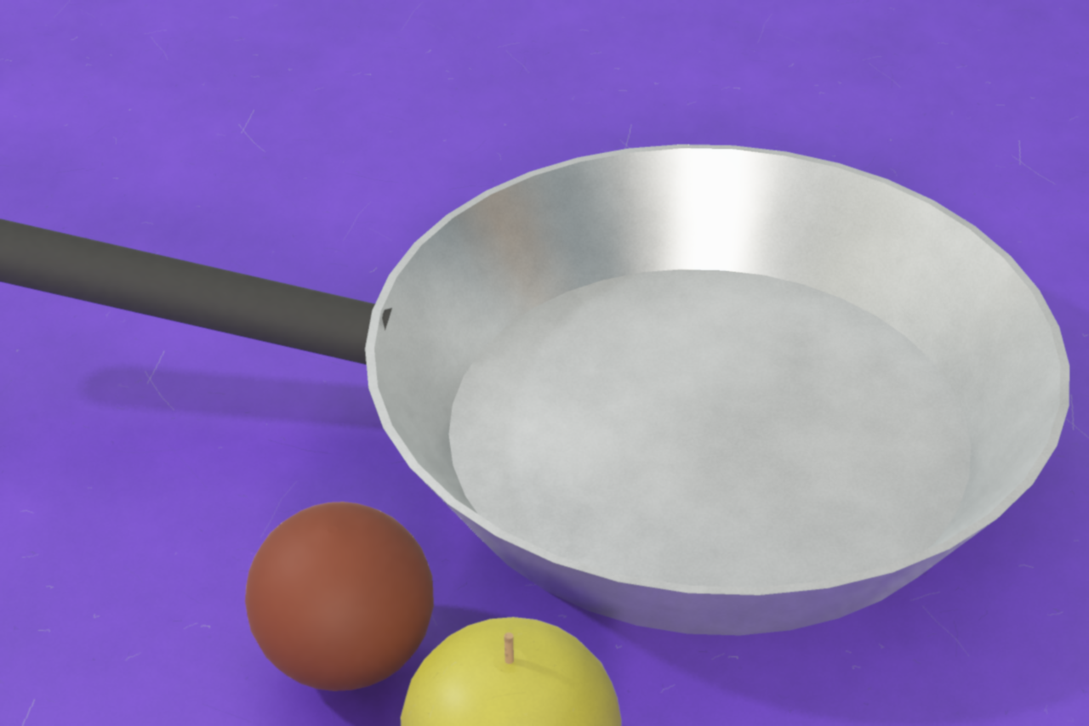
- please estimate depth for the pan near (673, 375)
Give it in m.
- 0.688 m.
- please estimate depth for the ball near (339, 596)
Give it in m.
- 0.543 m.
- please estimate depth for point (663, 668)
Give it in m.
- 0.586 m.
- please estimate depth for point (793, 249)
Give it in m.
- 0.729 m.
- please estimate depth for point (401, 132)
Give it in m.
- 0.822 m.
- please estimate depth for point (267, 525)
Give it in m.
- 0.635 m.
